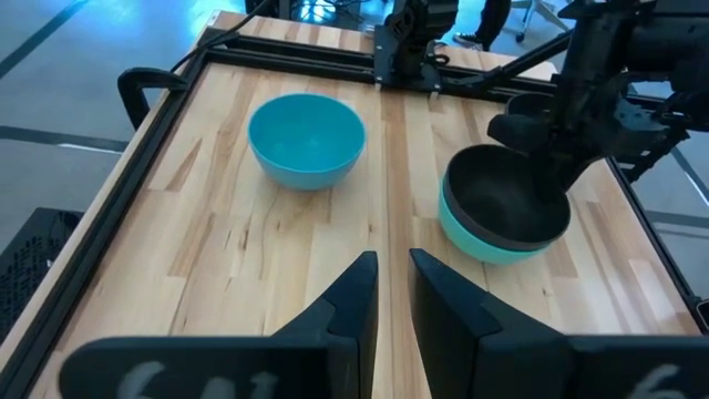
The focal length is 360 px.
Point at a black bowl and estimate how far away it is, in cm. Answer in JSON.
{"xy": [507, 205], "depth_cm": 46.6}
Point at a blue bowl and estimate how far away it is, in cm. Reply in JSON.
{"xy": [306, 129], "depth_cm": 52.3}
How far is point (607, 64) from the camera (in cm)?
34.5
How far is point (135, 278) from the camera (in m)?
0.39
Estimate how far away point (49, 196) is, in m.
1.41
